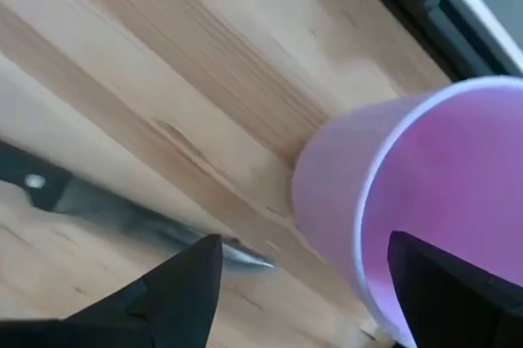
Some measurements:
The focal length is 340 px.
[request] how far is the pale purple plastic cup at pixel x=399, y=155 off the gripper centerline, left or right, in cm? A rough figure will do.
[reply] right by 6 cm
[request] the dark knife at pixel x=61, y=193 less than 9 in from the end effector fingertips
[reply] yes
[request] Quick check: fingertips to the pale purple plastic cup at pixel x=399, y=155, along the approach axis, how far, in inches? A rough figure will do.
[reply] about 3 in
